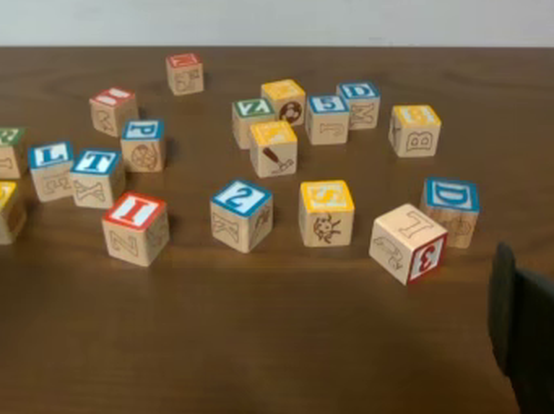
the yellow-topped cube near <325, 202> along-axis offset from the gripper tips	205 mm
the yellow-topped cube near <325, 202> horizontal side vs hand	right
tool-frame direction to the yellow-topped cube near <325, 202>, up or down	down
